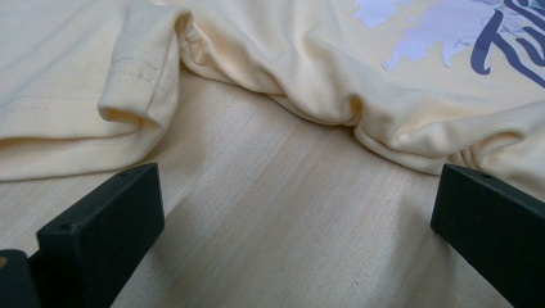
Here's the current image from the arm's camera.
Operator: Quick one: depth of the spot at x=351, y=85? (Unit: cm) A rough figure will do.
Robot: Around 10 centimeters.
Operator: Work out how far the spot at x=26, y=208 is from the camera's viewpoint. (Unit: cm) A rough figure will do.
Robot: 10 centimeters, roughly.
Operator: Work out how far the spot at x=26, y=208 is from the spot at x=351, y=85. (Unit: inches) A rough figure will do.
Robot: approx 5 inches
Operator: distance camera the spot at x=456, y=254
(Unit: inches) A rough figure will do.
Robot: Depth: 4 inches.
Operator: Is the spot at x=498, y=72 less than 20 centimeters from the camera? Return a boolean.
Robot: True
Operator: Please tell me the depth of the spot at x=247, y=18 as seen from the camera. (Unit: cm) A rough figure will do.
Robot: It's about 13 centimeters away.
